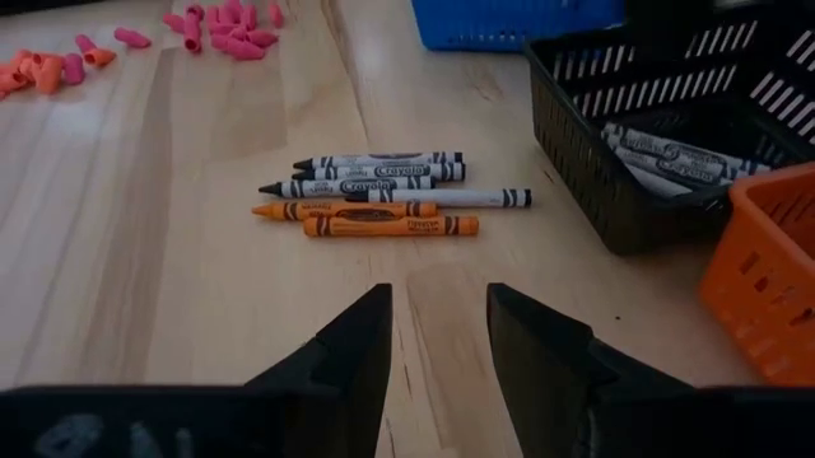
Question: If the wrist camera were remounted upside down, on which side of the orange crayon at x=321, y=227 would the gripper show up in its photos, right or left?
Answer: left

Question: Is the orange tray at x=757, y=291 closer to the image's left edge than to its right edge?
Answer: no

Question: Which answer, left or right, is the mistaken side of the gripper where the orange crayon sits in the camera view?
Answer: right

